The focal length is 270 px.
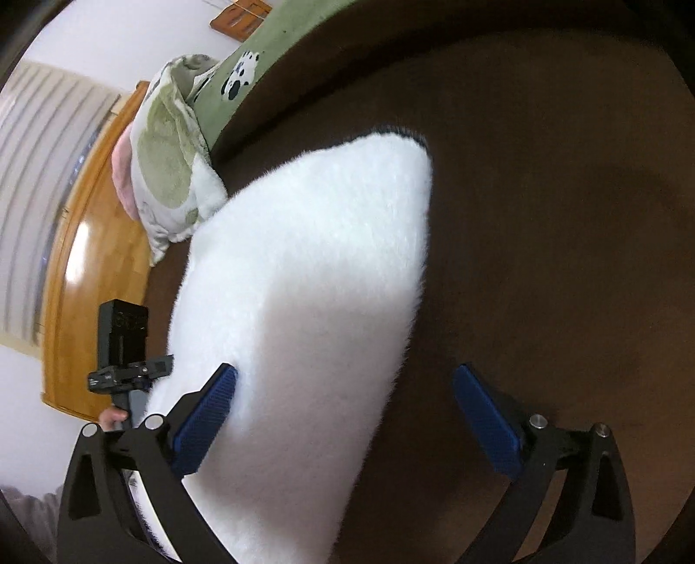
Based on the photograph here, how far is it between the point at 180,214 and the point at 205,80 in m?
0.303

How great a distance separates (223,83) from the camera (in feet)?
1.000

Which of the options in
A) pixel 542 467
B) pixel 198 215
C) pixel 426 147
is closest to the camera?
pixel 542 467

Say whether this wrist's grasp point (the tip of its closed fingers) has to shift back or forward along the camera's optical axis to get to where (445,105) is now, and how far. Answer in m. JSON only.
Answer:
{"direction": "forward", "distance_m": 0.025}

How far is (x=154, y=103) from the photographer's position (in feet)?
1.017

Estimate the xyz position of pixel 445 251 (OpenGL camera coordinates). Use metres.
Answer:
(0.052, 0.021, -0.132)

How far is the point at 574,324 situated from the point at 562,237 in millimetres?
40

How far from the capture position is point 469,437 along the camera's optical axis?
100mm

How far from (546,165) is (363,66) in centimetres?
23.9

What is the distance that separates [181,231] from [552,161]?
66.0 centimetres

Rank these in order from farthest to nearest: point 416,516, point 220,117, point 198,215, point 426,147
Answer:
point 198,215 > point 220,117 > point 426,147 > point 416,516

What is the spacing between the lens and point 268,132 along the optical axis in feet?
1.199

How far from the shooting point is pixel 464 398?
0.094 metres

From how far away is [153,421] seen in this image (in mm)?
62

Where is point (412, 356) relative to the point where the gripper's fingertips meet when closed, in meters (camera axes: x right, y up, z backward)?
(0.033, 0.003, -0.003)

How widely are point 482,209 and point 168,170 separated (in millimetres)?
524

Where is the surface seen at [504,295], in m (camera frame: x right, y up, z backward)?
(0.071, -0.002, -0.107)

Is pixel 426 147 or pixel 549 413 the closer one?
pixel 549 413

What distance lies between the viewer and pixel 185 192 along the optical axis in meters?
0.401

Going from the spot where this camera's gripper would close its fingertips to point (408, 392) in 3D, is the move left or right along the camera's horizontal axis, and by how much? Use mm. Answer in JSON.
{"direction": "right", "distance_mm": 31}

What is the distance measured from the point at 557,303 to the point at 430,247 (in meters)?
0.073

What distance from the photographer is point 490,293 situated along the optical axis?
112 mm

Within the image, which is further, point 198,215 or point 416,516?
point 198,215

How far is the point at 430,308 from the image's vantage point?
0.430 feet

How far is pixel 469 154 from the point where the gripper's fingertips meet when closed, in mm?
140

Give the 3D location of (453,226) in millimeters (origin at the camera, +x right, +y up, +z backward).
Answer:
(57, 34, -132)
